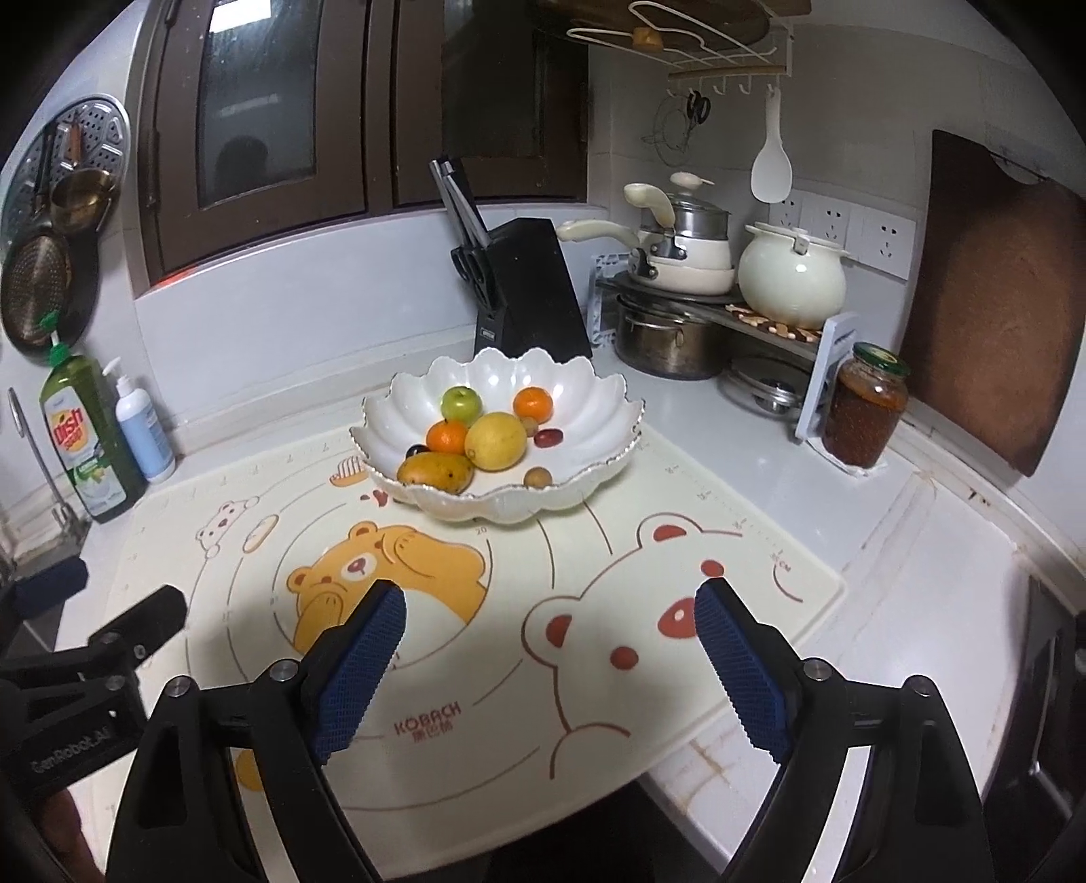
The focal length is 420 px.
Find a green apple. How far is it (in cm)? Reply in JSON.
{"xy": [461, 403], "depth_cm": 45.3}
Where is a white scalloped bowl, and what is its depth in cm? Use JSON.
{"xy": [597, 418], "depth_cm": 46.0}
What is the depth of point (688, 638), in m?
0.270
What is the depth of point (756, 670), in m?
0.072
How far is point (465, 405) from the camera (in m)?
0.454
